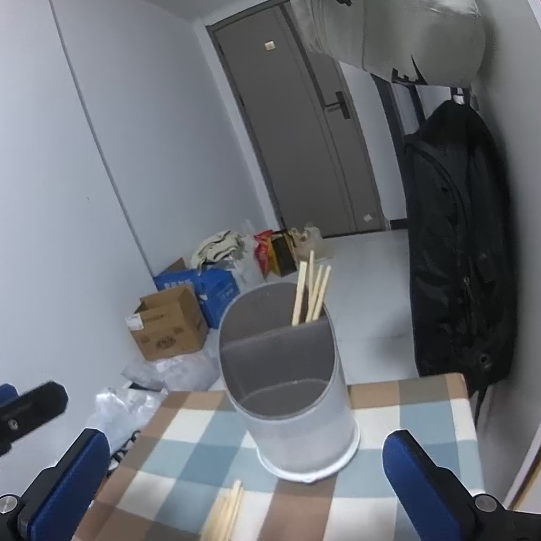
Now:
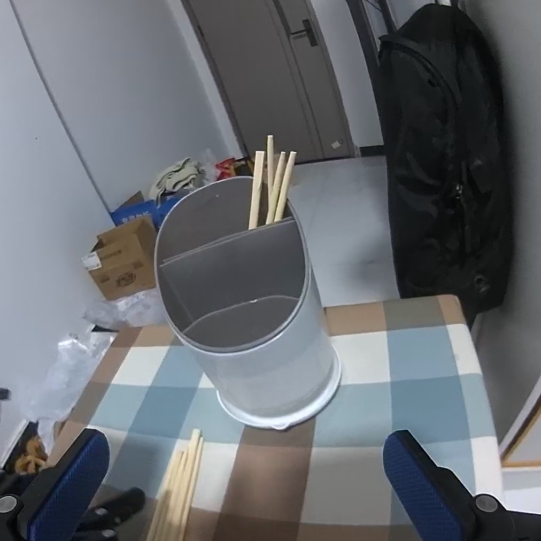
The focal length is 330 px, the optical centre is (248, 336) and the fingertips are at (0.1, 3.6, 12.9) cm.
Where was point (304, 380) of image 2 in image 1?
[330, 444]
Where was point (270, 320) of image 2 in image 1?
[305, 398]
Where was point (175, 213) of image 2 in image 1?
[234, 307]
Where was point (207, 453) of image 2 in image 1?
[246, 499]
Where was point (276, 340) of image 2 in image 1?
[309, 413]
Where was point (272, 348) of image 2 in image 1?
[306, 418]
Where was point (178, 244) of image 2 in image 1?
[236, 332]
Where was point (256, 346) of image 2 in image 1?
[294, 416]
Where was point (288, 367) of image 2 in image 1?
[318, 433]
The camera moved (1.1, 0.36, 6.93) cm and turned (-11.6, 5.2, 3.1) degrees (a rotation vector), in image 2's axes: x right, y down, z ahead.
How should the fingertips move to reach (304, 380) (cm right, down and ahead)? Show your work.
Match in image 1: (330, 444)
Lens distortion: too large to triangulate
Estimated depth: about 23.6 cm
Right of the camera = (x - centre x) * depth / focal length = (304 - 248) * 23.6 / 330 = 4.0 cm
Down from the camera = (y - centre y) * depth / focal length = (380 - 336) * 23.6 / 330 = 3.1 cm
From the fingertips = (right, down, depth) - fingertips = (4.0, 3.1, 23.6) - (0.1, 3.6, 12.9) = (3.9, -0.5, 10.7) cm
Between the fingers? no
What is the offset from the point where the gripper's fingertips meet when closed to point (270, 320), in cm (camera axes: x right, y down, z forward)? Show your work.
Match in image 1: (305, 398)
Lens distortion: small
Without the rotation = (305, 398) rotated by (11.6, -5.2, -3.1) degrees = (275, 328)
Parallax in y = 328 - 320 = 8 px, too small to triangulate
Estimated depth: about 21.3 cm
Right of the camera = (x - centre x) * depth / focal length = (270 - 248) * 21.3 / 330 = 1.4 cm
Down from the camera = (y - centre y) * depth / focal length = (320 - 336) * 21.3 / 330 = -1.0 cm
From the fingertips = (right, down, depth) - fingertips = (1.4, -1.0, 21.3) - (0.1, 3.6, 12.9) = (1.3, -4.6, 8.4) cm
Between the fingers? no
